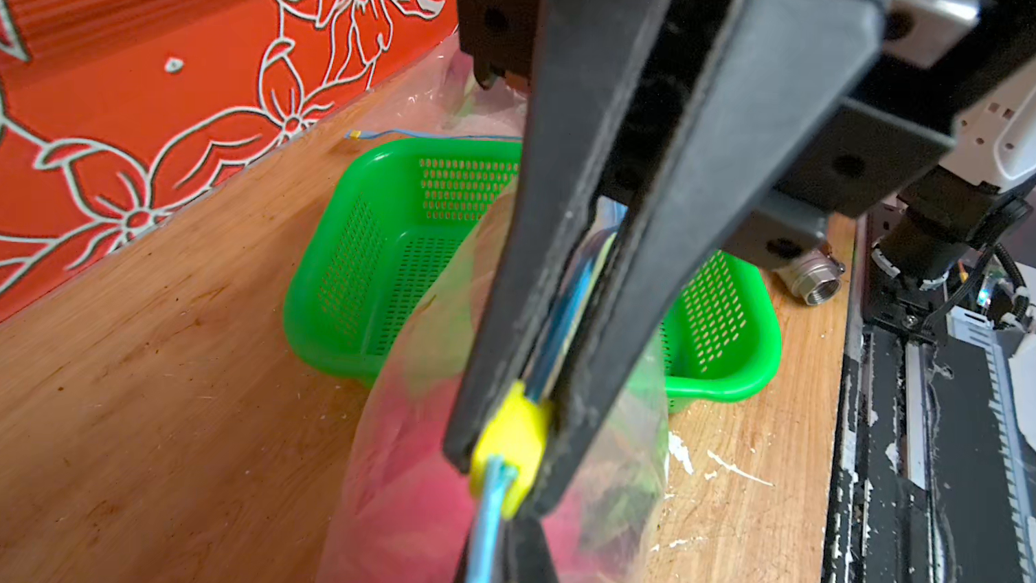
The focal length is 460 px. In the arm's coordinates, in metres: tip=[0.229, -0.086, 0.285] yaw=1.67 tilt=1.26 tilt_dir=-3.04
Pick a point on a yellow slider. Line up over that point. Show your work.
Yellow slider: at (511, 442)
Spot straight below the gripper: (501, 510)
Offset right in the image ≈ 0.003 m
Offset up in the image ≈ -0.004 m
Image right, in the arm's axes = (cos(yaw), sin(yaw)) = (cos(1.67), sin(1.67)) = (-0.099, 0.995)
Image up, in the arm's axes = (-sin(yaw), cos(yaw)) = (-0.995, -0.099)
Move = offset right × image right + offset up × image up = 0.003 × (-0.099, 0.995) + (-0.004) × (-0.995, -0.099) = (0.004, 0.003) m
New position = tip + move = (0.229, -0.086) + (0.004, 0.003) = (0.233, -0.083) m
Distance to move = √(0.004² + 0.003²) = 0.005 m
Already lined up (within 0.02 m)? 0.005 < 0.02, so yes
